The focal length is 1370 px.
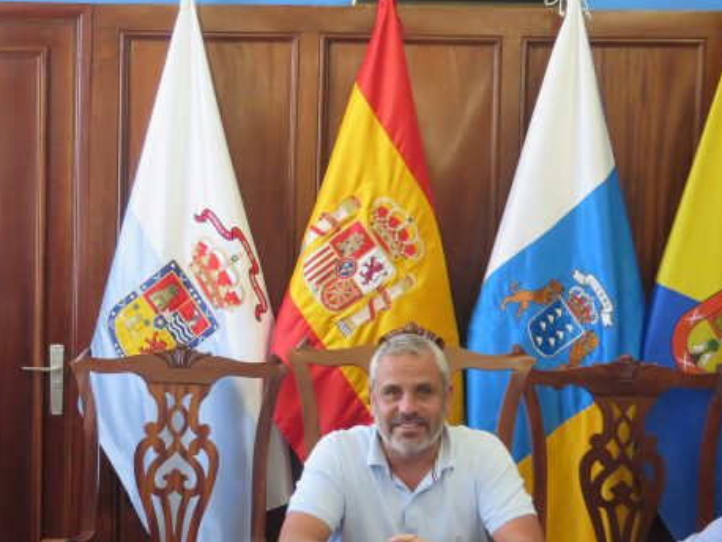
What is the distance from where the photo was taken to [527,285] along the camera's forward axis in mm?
3807

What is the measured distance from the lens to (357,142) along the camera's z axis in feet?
12.6

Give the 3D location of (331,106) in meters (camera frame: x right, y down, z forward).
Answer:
(-0.09, -0.47, 4.03)

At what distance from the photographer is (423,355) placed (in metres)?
2.76

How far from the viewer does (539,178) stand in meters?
3.85

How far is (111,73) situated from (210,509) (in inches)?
51.4

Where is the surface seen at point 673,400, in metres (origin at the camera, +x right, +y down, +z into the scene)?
(0.84, 0.36, 3.77)

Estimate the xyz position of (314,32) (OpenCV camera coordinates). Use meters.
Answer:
(-0.14, -0.68, 4.01)

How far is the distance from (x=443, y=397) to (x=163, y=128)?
1.46m

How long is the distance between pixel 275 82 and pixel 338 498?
163 cm

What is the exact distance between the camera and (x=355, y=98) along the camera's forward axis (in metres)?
3.88

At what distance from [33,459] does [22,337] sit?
1.19ft

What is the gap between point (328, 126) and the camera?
4034mm

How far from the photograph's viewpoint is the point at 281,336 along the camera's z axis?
3.78m

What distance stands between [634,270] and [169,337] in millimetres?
1298

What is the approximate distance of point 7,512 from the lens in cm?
400

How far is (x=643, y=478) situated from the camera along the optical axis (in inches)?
140

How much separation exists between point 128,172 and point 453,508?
170cm
